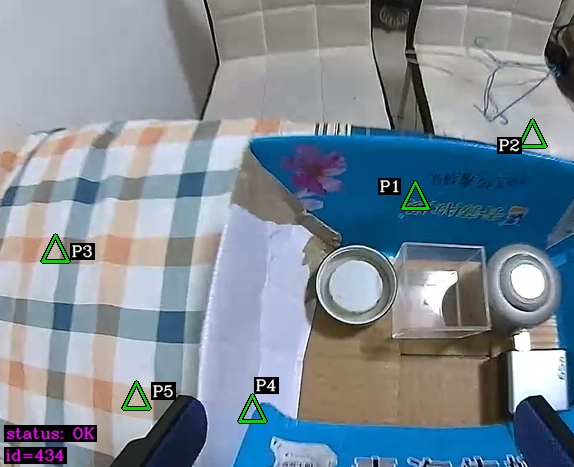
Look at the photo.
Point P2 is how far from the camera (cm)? 70 centimetres
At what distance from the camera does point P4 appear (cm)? 25 centimetres
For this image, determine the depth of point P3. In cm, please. 38 centimetres
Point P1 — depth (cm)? 27 centimetres
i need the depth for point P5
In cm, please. 31 centimetres
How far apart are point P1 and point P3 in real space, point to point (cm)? 38 centimetres
